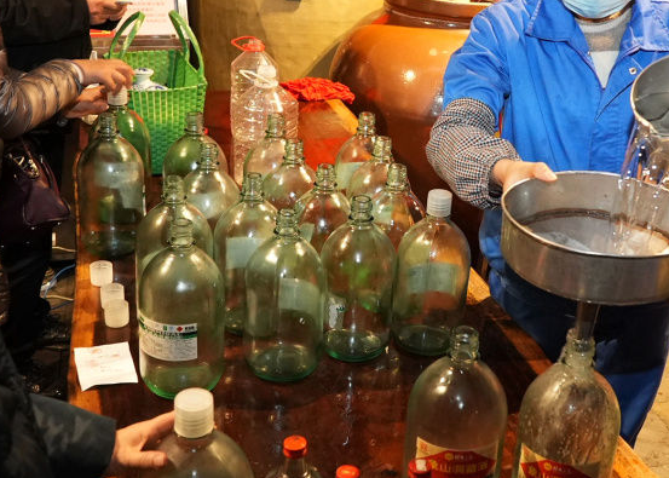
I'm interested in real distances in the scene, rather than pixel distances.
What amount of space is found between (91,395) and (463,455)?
2.41 ft

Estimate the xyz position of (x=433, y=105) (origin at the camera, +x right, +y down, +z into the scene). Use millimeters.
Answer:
(397, -532, 3263)

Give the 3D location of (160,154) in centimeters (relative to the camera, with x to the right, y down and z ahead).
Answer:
(-54, -27, 266)

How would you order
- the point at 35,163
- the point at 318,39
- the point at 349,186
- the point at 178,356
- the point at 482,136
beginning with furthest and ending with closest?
the point at 318,39 > the point at 35,163 > the point at 349,186 > the point at 482,136 > the point at 178,356

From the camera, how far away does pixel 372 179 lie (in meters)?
2.12

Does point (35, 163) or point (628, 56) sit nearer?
point (628, 56)

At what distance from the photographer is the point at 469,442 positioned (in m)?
1.30

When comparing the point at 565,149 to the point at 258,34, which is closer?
the point at 565,149

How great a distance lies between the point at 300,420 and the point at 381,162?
78 centimetres

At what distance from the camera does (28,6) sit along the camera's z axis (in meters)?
2.90

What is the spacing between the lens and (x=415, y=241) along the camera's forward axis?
1.76m

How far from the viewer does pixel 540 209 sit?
5.47ft

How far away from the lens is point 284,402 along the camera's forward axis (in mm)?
1599

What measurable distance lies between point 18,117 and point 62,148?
1292 millimetres

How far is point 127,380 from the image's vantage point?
164 centimetres

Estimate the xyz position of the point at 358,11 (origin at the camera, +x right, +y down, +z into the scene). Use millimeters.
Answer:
(136, -1266, 4565)

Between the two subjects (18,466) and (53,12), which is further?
(53,12)

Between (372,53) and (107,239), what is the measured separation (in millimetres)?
1679

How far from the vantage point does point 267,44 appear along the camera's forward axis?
470 centimetres

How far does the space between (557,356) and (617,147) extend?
56 centimetres

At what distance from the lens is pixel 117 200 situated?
2.23 meters

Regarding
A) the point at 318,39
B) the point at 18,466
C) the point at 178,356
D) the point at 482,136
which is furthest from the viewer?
the point at 318,39

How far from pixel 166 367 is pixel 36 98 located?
3.72 feet
